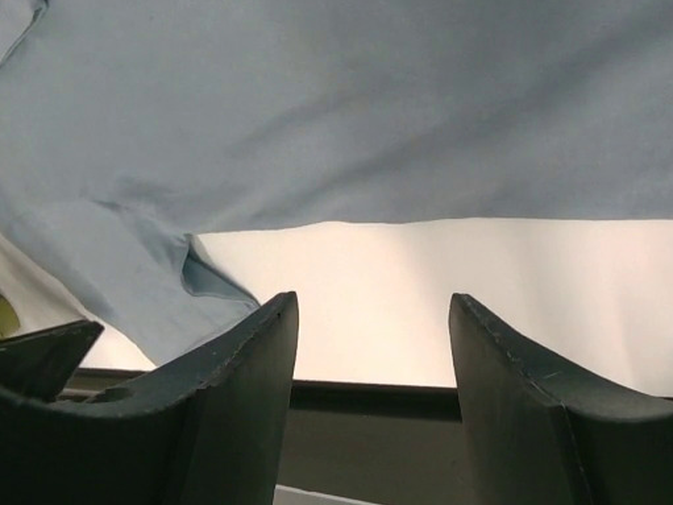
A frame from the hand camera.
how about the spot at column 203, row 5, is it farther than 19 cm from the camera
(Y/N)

Y

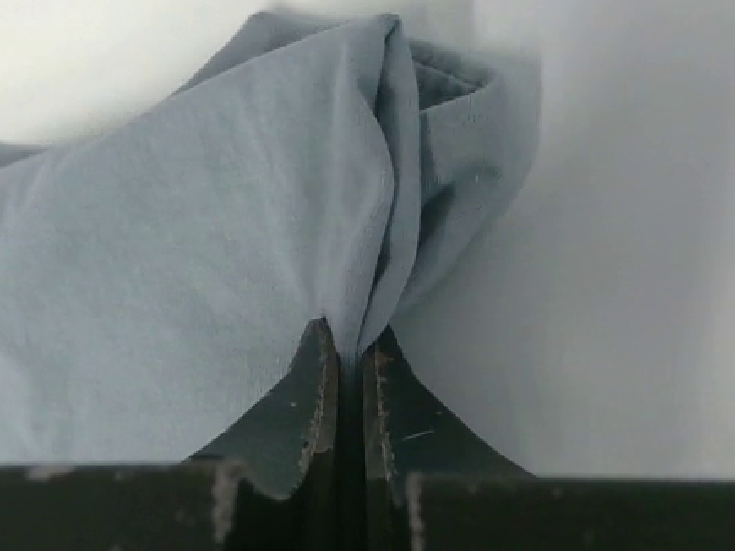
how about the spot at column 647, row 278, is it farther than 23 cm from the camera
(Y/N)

N

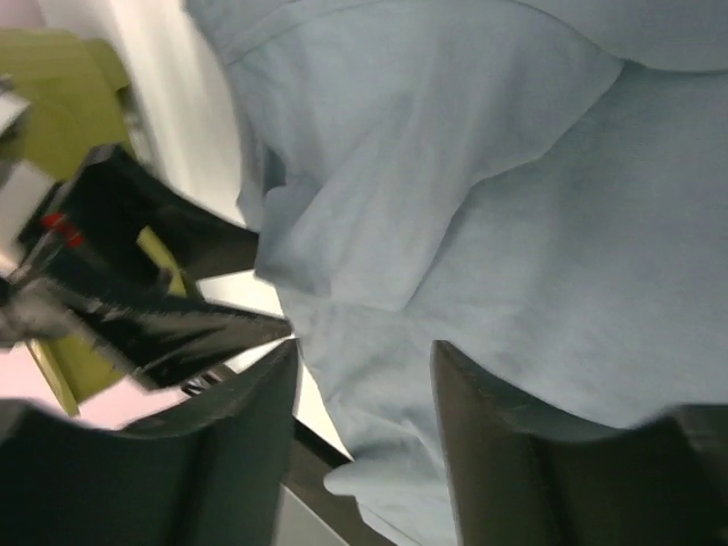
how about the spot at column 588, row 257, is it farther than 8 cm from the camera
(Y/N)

Y

